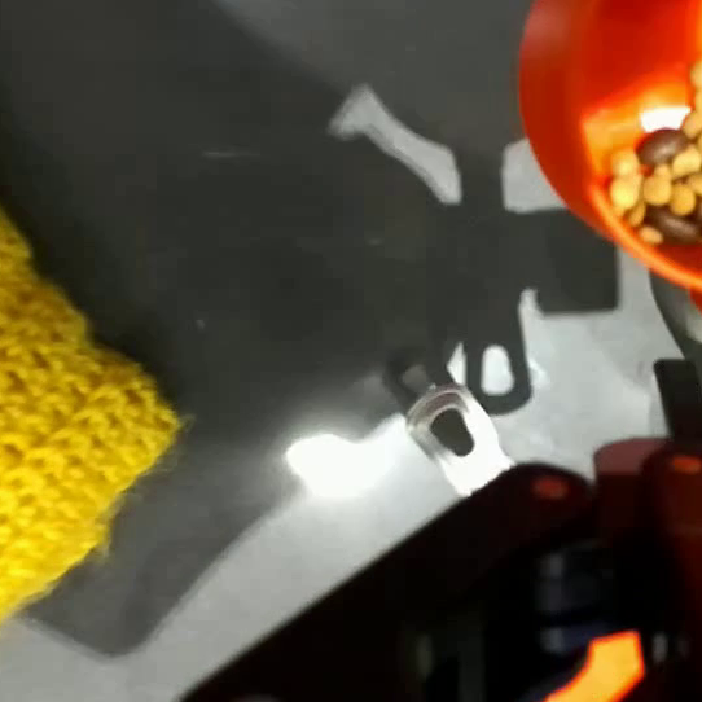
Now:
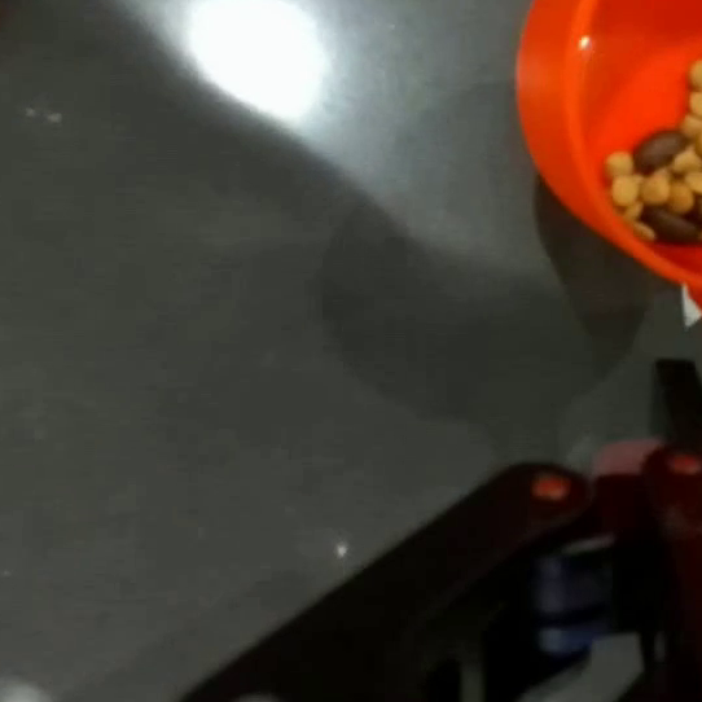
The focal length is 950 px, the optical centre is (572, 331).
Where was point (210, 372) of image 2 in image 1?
[331, 11]
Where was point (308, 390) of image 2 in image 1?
[399, 25]
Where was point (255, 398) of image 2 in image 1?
[363, 30]
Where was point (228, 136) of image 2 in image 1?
out of view
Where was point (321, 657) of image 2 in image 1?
on the gripper
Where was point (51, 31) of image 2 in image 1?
out of view
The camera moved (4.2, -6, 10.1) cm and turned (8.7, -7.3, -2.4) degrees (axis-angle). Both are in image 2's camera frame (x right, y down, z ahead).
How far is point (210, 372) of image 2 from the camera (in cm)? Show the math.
Match in image 1: (331, 11)
Lens distortion: small
Corrected for the turn = (331, 11) rotated by (-8.7, 7.3, 2.4) degrees = (473, 164)
Disparity in x = 473 - 210 = 263 px
Pixels from centre = 473 - 572 = -99 px
Depth = (focal length * move right - pixels from centre * move ahead) / disparity = (950 * 4.2 - (-99) * 10.1) / 263 = (3990 - (-999.9)) / 263 = 4989.9 / 263 = 19.0 cm
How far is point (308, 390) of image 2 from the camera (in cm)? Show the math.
Match in image 1: (399, 25)
Lens distortion: small
Corrected for the turn = (399, 25) rotated by (-8.7, 7.3, 2.4) degrees = (535, 177)
Disparity in x = 535 - 308 = 227 px
Pixels from centre = 535 - 572 = -37 px
Depth = (focal length * move right - pixels from centre * move ahead) / disparity = (950 * 4.2 - (-37) * 10.1) / 227 = (3990 - (-373.7)) / 227 = 4363.7 / 227 = 19.2 cm
